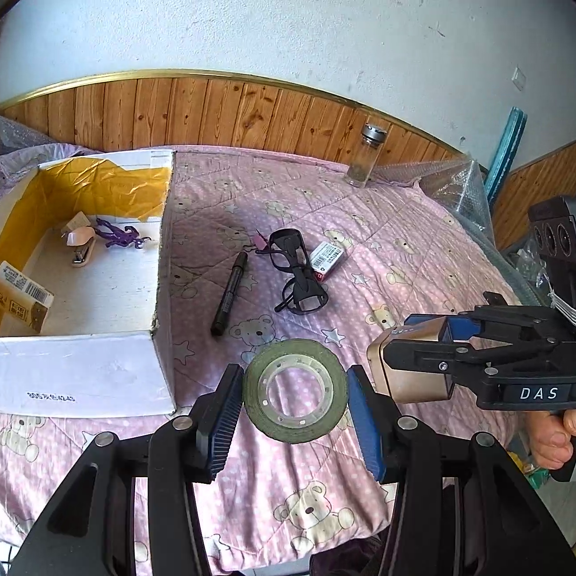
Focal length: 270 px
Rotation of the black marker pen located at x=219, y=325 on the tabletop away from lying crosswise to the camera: 84 degrees
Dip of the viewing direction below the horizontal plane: 43 degrees
